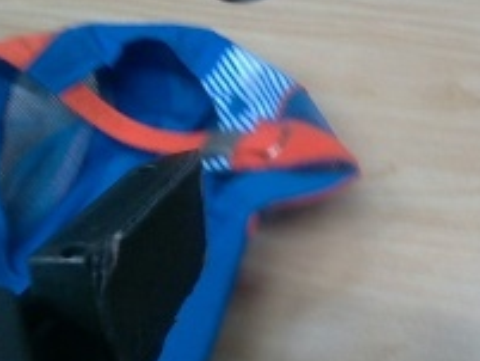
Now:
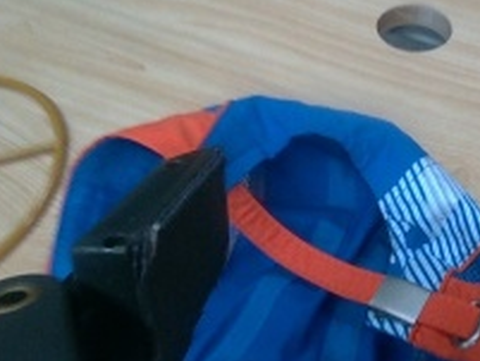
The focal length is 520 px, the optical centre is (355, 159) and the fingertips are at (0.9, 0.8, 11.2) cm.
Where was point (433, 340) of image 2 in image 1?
[249, 160]
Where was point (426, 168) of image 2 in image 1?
[236, 50]
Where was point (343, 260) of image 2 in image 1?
[181, 132]
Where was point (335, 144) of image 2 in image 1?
[163, 46]
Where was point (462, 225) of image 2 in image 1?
[268, 86]
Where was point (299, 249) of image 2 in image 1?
[143, 131]
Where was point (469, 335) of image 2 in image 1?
[275, 151]
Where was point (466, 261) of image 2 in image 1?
[276, 112]
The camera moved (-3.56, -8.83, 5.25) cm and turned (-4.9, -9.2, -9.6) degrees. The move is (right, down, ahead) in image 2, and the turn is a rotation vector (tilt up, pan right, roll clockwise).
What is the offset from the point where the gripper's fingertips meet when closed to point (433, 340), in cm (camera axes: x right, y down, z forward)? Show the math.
Same point in image 1: (249, 160)
Lens distortion: small
Corrected for the turn = (249, 160) rotated by (4.9, 9.2, 9.6) degrees = (338, 105)
Parallax in y = 105 - 340 = -235 px
Pixels from centre = 105 - 159 = -54 px
Depth = (focal length * move down - pixels from centre * move ahead) / parallax = (520 * (-8.83) - (-54) * 5.25) / (-235) = (-4591.6 - (-283.5)) / (-235) = -4308.1 / (-235) = 18.3 cm
Right of the camera = (x - centre x) * depth / focal length = (433 - 355) * 18.3 / 520 = 2.7 cm
Down from the camera = (y - centre y) * depth / focal length = (340 - 159) * 18.3 / 520 = 6.4 cm
Offset = (right, down, depth) - fingertips = (2.7, 6.4, 18.3) - (0.9, 0.8, 11.2) = (1.8, 5.6, 7.1) cm
Would closing now pinch that exact spot? no
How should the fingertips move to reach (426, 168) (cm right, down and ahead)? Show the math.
Same point in image 1: (236, 50)
Lens distortion: small
Corrected for the turn = (236, 50) rotated by (4.9, 9.2, 9.6) degrees = (343, -6)
Parallax in y = -6 - 168 = -174 px
Pixels from centre = -6 - 159 = -165 px
Depth = (focal length * move down - pixels from centre * move ahead) / parallax = (520 * (-8.83) - (-165) * 5.25) / (-174) = (-4591.6 - (-866.25)) / (-174) = -3725.35 / (-174) = 21.4 cm
Right of the camera = (x - centre x) * depth / focal length = (426 - 355) * 21.4 / 520 = 2.9 cm
Down from the camera = (y - centre y) * depth / focal length = (168 - 159) * 21.4 / 520 = 0.4 cm
Offset = (right, down, depth) - fingertips = (2.9, 0.4, 21.4) - (0.9, 0.8, 11.2) = (2.0, -0.4, 10.2) cm
Would closing now pinch that exact spot? no
